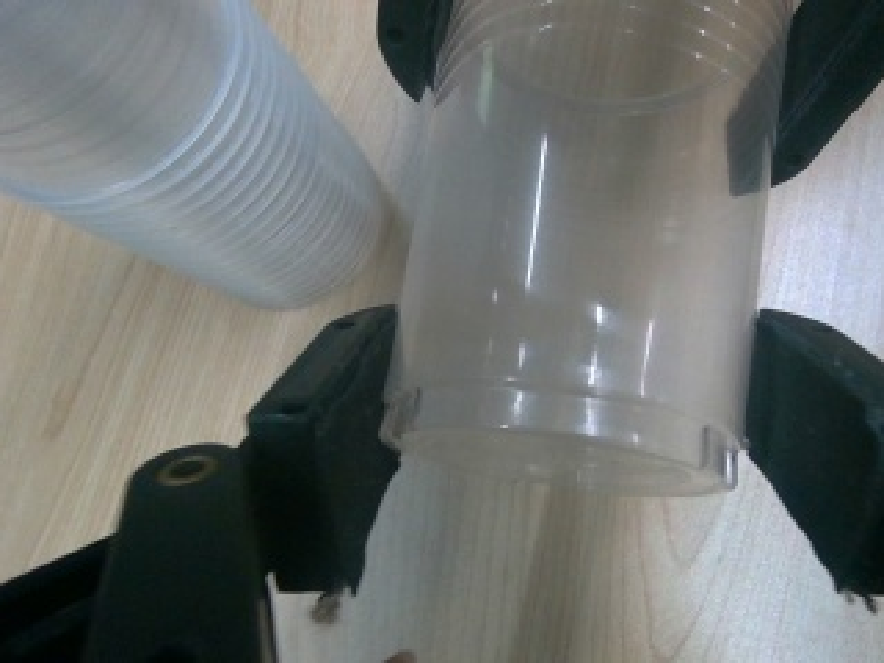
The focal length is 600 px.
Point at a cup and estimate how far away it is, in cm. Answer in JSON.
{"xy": [573, 346], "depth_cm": 8.0}
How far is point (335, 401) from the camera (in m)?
0.076
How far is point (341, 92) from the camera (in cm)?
24.8
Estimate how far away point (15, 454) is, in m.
0.202
